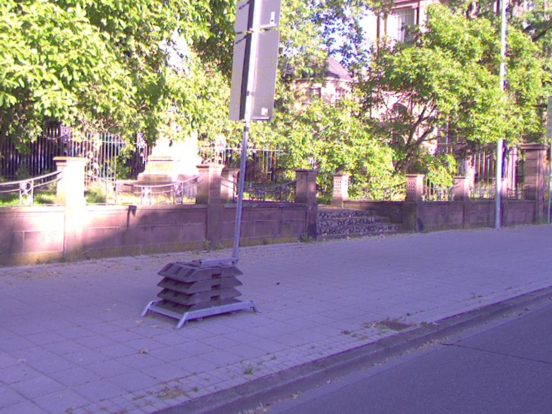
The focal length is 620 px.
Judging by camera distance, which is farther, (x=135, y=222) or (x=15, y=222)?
(x=135, y=222)

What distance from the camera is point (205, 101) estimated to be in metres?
10.1

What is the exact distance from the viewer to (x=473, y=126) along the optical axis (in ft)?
72.7

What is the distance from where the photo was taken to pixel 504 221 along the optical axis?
71.2ft

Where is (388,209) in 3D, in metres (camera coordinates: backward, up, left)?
(-17.73, -0.05, -2.95)

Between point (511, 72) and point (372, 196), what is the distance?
8197 mm

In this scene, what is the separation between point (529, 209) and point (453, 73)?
21.3 ft

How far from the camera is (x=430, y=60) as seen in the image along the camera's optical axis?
20.4 meters

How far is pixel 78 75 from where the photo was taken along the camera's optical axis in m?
6.98

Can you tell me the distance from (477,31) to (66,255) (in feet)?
56.5

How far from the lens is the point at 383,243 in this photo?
1343cm

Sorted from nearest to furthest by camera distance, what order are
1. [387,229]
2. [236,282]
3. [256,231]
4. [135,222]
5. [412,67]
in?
[236,282], [135,222], [256,231], [387,229], [412,67]

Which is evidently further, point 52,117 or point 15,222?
point 15,222

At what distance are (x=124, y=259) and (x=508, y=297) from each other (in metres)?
5.10

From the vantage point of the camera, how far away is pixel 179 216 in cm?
1048

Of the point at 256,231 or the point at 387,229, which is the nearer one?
the point at 256,231

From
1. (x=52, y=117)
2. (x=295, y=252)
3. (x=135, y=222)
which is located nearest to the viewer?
(x=52, y=117)

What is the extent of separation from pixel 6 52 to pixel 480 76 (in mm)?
16339

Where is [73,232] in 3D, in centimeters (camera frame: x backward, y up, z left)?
(-870, -37, 294)

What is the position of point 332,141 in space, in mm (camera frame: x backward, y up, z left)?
(-21262, 2079, -1783)

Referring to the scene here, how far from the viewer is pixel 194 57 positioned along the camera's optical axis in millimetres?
10098

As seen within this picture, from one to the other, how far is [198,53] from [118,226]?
4.08 m

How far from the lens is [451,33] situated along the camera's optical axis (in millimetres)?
20987
